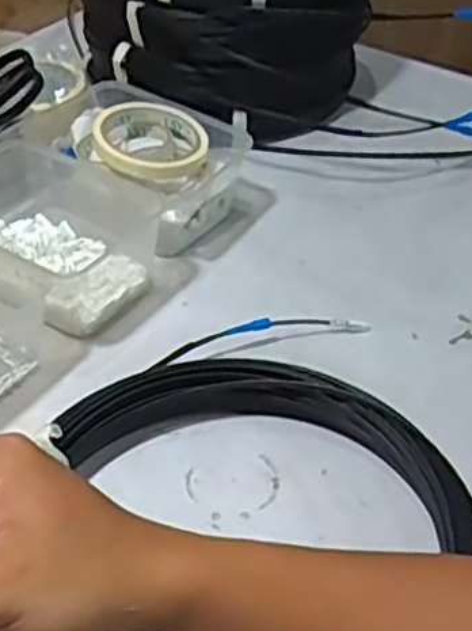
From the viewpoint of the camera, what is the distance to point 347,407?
1.702 feet

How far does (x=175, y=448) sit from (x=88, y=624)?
0.774ft

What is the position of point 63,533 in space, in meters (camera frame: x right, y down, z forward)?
(-0.068, 0.086, 0.315)

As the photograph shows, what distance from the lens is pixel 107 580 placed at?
31.3 cm

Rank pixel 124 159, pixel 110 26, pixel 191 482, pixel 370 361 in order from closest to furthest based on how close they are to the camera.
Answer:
pixel 191 482, pixel 370 361, pixel 124 159, pixel 110 26

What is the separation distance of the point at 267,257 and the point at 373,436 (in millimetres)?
235

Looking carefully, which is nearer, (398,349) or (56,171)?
(398,349)

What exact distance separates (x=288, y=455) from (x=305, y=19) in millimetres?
411

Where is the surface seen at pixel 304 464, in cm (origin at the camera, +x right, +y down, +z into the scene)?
(4.5, 9.8, 52.4)

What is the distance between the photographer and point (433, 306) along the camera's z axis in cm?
64.5

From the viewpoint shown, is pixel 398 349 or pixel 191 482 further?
pixel 398 349

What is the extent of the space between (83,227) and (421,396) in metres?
0.318

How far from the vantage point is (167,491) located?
0.513 meters

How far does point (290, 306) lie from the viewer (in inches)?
25.64

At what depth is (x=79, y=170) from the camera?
0.713 meters

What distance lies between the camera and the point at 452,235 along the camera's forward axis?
719 mm

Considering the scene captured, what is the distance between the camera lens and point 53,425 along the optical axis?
50.0 centimetres

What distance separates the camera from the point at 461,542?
438 mm

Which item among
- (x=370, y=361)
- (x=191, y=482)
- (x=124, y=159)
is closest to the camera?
(x=191, y=482)

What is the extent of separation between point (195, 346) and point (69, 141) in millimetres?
255

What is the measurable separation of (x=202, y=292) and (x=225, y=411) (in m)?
0.134

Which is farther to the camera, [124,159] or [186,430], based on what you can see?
[124,159]

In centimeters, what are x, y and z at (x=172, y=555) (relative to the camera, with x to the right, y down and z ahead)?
(-2.6, 10.0, 33.0)
